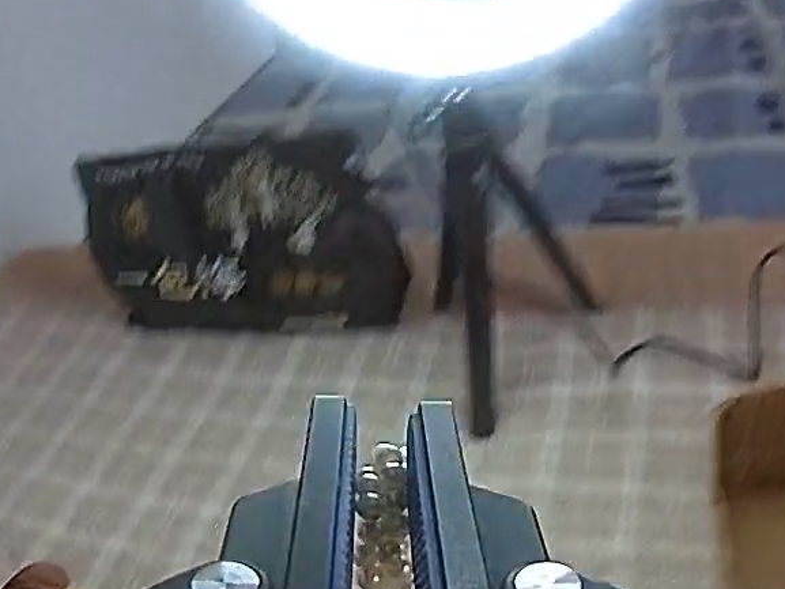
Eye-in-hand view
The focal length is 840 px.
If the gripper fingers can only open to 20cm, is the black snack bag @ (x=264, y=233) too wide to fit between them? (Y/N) N
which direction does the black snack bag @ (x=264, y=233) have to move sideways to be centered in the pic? Right
